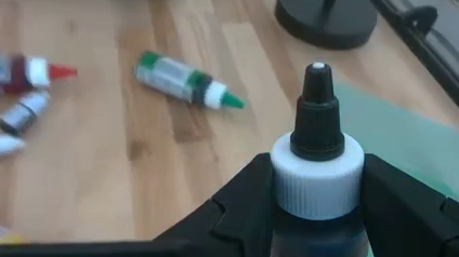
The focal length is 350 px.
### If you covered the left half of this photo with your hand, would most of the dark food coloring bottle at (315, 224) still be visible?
yes

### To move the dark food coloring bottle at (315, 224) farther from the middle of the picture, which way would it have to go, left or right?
right

